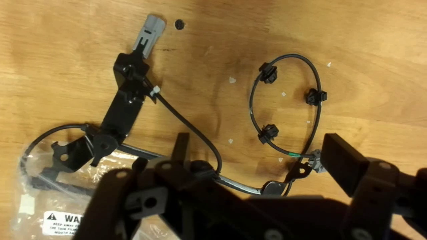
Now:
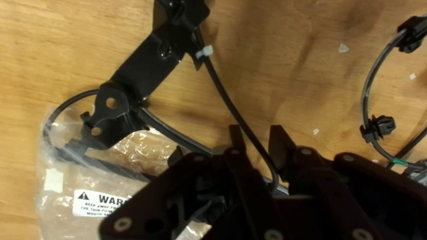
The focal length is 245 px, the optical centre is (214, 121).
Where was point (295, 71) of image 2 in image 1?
[203, 98]
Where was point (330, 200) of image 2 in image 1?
on the gripper
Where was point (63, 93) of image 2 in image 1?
[27, 134]
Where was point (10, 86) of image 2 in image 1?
out of view
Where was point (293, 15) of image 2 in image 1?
[192, 61]
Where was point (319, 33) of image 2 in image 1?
[213, 72]
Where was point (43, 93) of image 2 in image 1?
[10, 136]
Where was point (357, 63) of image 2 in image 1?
[244, 89]
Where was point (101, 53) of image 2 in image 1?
[58, 100]
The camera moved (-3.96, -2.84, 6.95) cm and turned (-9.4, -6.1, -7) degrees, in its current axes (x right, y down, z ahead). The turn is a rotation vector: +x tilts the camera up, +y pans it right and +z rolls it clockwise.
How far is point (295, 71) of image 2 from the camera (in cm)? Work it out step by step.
Same point in image 1: (203, 98)
Lens distortion: small
Corrected for the turn = (203, 98) rotated by (9.4, 6.1, 7) degrees = (235, 57)
Shift in x = 235 - 295 = -60 px
Pixels from centre = 235 - 214 = 21 px
Depth = (focal length · move right - pixels from centre · move ahead) / shift = (245 · (-3.96) - 21 · 6.95) / (-60) = (-970.2 - 145.95) / (-60) = -1116.15 / (-60) = 18.6 cm
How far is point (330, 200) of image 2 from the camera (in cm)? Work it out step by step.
Same point in image 1: it moves with the camera, so can't triangulate
Estimated depth ≈ 8.5 cm
